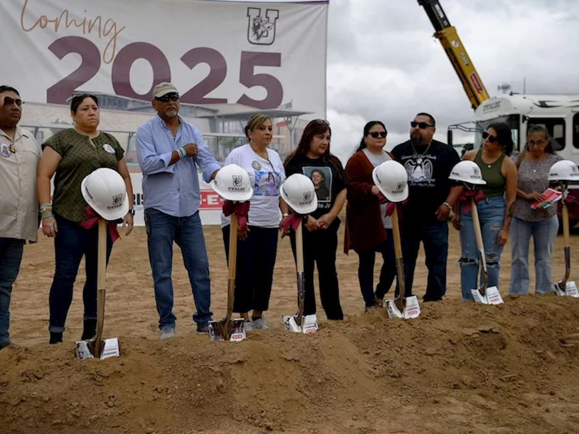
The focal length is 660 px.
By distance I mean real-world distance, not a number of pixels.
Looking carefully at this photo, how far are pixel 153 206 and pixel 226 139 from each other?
5276mm

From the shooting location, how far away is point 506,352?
495 centimetres

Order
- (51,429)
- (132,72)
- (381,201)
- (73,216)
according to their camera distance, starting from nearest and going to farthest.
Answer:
(51,429)
(73,216)
(381,201)
(132,72)

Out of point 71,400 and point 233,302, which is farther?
point 233,302

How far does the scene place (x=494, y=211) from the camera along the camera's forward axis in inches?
242

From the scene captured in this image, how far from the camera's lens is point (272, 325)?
6338 mm

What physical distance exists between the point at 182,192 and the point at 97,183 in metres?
0.96

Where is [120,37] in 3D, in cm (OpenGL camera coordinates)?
(-240, 255, -929)

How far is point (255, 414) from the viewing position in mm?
3739

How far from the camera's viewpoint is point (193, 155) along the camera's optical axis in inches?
191

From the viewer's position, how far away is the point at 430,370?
4527mm

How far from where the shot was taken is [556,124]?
1498 cm

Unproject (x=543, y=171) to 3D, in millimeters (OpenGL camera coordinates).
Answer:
(2395, 434, -6357)

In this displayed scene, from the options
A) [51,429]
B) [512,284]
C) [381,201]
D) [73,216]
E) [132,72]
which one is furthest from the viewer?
[132,72]

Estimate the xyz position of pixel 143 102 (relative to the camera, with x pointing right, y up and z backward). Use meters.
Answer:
(-2.13, 1.67, -9.54)

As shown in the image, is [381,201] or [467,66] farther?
[467,66]

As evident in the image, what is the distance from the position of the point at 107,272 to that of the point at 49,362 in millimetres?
5777

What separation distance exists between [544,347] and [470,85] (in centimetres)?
1308

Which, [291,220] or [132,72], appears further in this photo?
[132,72]

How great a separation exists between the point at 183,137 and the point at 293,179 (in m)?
0.93

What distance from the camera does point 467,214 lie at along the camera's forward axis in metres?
6.12

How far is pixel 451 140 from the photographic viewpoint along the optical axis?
16.2m

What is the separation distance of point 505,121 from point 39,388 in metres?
13.4
